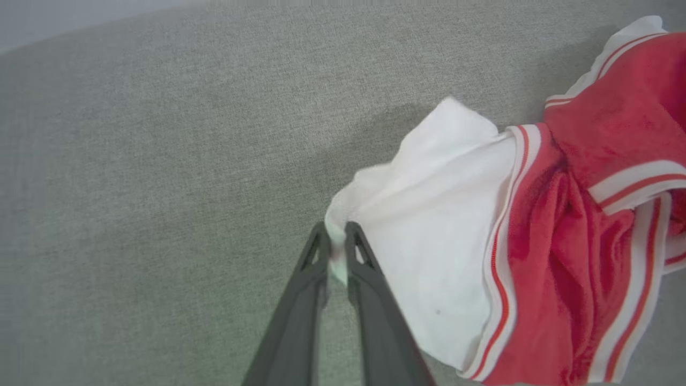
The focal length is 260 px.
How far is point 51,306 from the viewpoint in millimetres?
172

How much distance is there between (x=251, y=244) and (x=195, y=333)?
0.065 metres

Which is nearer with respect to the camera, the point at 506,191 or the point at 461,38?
the point at 506,191

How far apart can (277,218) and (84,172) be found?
158 millimetres

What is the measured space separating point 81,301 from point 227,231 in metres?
0.111

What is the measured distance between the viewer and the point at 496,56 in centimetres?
22.9

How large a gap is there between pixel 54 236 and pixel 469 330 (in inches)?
11.29

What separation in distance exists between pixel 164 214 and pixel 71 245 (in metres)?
0.073

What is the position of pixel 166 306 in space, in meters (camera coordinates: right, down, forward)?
(-0.114, 0.080, 0.170)

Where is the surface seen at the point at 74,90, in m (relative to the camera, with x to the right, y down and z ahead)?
(-0.230, -0.082, 0.217)

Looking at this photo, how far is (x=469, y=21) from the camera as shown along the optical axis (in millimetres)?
241

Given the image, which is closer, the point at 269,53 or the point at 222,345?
the point at 222,345

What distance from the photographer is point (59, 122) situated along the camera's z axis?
0.686 feet

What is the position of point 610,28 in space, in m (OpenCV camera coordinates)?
(0.265, -0.155, 0.240)

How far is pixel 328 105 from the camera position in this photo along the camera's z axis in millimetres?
209

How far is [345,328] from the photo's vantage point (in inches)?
6.52

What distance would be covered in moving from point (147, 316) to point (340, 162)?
16.6 cm

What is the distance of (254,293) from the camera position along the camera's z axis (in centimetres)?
17.1

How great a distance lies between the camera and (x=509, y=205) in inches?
6.03

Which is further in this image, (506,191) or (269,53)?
(269,53)

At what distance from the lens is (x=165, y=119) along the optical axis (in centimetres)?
20.6
